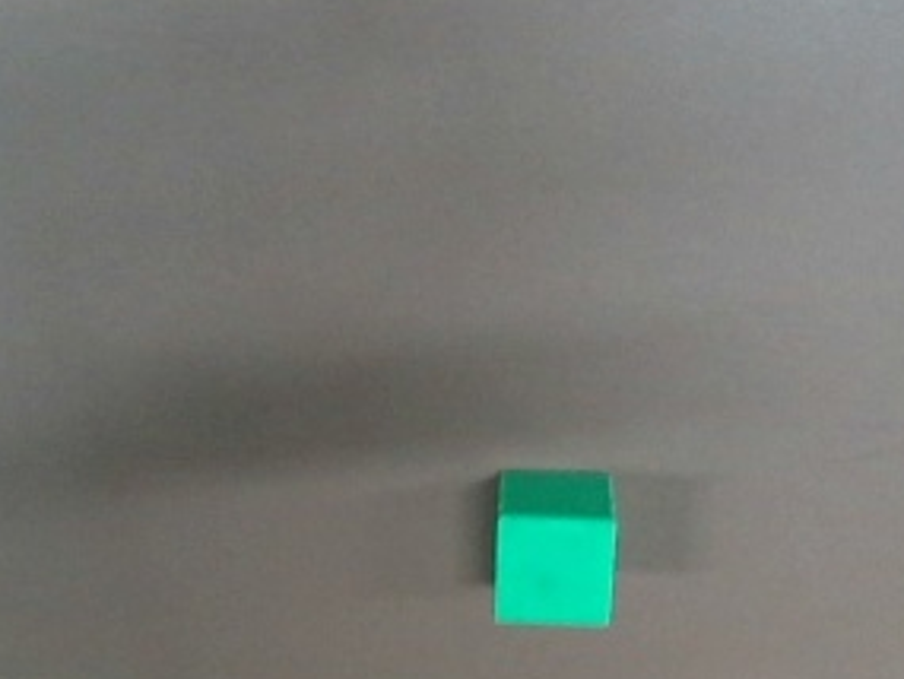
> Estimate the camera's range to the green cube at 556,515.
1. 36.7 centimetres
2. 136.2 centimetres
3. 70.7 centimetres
1
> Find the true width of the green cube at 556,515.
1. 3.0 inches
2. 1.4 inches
2
